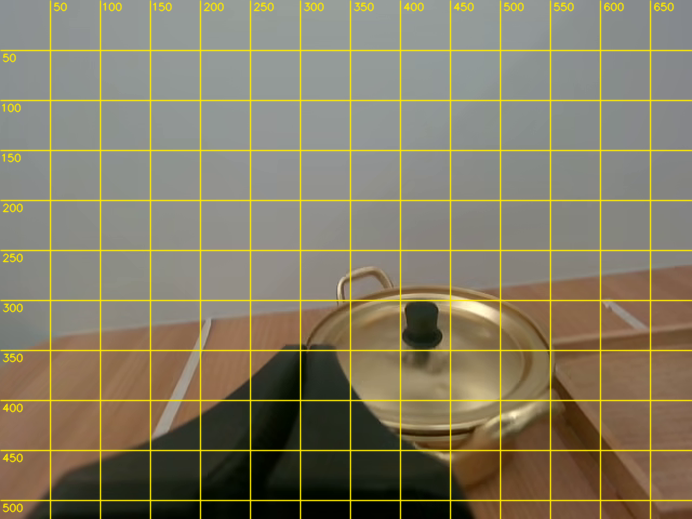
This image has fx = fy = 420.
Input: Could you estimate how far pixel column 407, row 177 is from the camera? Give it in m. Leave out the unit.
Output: 0.453
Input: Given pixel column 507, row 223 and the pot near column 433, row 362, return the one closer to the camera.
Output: pot near column 433, row 362
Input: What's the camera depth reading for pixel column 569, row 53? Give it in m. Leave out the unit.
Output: 0.413
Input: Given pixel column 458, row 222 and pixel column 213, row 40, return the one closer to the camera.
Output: pixel column 213, row 40
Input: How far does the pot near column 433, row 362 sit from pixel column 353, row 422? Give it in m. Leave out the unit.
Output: 0.209
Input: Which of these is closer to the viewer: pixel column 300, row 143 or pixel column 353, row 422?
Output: pixel column 353, row 422
